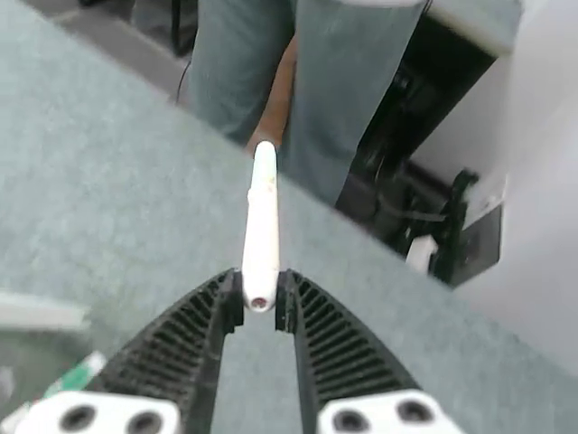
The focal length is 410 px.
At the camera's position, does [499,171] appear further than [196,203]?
Yes

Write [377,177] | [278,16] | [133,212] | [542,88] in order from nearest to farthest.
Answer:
[133,212], [278,16], [542,88], [377,177]

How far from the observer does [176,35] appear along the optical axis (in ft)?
5.32

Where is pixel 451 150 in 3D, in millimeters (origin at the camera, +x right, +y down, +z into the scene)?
(578, -215, 1433)

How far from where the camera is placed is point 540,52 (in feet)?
3.65

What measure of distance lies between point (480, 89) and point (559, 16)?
0.27 m

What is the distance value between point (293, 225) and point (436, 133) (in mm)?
1084

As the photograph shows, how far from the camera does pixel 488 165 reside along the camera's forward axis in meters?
1.35

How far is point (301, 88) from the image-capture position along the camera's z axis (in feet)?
2.27

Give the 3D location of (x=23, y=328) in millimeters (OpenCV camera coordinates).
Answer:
(-221, 99, 350)

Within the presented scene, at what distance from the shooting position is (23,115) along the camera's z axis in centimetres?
46.9

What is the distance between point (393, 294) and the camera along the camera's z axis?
514 mm

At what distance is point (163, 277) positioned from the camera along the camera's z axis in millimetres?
420

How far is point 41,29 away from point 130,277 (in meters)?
0.38

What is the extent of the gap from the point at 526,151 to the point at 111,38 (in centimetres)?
142.8

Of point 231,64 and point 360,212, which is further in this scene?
point 360,212

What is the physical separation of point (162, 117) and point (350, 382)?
51.1cm

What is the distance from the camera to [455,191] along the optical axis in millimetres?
1408

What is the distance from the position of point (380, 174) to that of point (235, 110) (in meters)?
0.86

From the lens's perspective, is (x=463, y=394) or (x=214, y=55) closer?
(x=463, y=394)

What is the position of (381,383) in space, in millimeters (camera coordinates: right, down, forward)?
(20, 34, 83)

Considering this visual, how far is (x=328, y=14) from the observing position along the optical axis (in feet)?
1.84

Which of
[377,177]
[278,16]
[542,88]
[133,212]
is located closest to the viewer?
[133,212]
